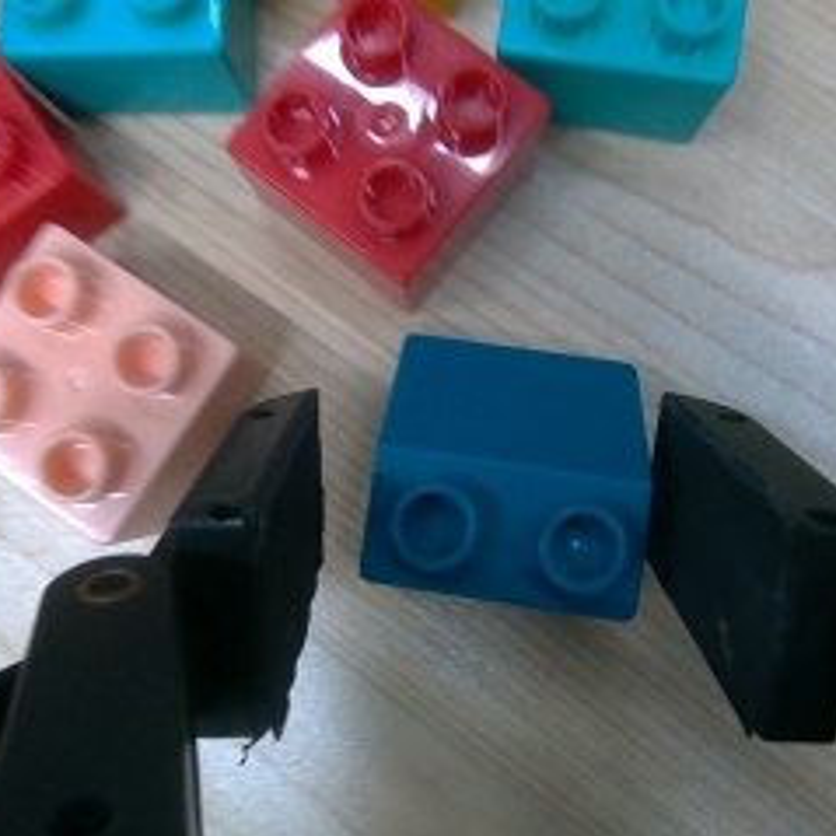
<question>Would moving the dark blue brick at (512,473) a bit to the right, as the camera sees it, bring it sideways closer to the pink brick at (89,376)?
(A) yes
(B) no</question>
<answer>(B) no</answer>
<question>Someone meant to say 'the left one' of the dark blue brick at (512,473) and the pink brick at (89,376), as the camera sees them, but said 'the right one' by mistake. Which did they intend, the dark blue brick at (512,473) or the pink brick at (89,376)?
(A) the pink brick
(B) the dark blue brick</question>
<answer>(A) the pink brick</answer>
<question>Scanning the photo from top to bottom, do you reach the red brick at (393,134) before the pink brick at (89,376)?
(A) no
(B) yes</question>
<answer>(B) yes</answer>
